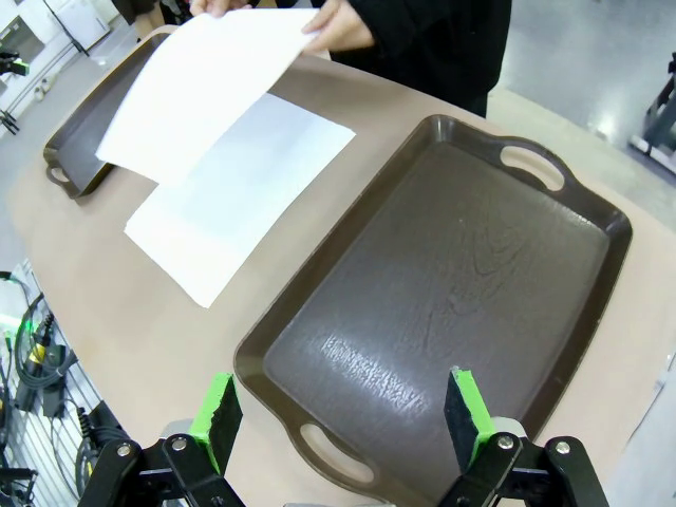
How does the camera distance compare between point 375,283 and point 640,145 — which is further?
point 640,145

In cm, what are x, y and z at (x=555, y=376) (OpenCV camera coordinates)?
(20.7, 10.9, 31.5)

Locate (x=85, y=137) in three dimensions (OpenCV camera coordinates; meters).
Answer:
(-0.522, -0.256, 0.629)

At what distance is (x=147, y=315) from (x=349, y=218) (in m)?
0.28

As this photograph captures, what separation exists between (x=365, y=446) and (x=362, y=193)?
0.857 feet

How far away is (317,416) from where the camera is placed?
352 millimetres

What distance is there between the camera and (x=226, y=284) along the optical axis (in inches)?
17.15

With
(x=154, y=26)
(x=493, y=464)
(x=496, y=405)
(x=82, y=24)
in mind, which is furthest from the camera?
(x=82, y=24)

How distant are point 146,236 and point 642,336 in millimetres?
640

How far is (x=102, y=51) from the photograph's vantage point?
261.1cm

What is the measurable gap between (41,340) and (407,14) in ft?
2.88

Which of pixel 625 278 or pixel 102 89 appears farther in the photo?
pixel 102 89

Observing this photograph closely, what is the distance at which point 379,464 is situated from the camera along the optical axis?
0.32 meters

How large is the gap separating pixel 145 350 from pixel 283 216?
0.24 m

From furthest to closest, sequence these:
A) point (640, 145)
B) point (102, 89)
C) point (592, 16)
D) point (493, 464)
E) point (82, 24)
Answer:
point (82, 24) → point (592, 16) → point (640, 145) → point (102, 89) → point (493, 464)

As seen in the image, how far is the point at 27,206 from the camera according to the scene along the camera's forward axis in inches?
23.83

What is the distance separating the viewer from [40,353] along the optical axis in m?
0.61

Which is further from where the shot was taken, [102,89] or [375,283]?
[102,89]

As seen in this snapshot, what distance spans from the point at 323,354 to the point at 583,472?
12.51 inches

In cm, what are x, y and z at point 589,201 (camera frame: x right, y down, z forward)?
(28.5, -7.0, 36.5)

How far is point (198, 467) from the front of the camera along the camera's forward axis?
78mm

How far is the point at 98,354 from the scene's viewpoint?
0.43 meters

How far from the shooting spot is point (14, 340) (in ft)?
2.02
